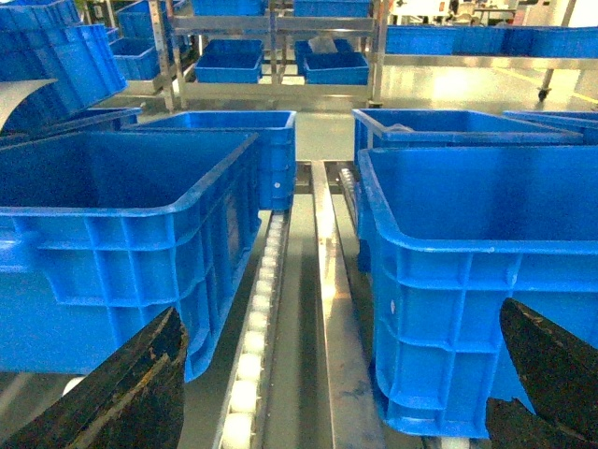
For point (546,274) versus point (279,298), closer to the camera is point (546,274).
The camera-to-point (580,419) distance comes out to seventy-six millimetres.
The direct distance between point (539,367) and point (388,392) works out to two hundred sixteen millimetres.
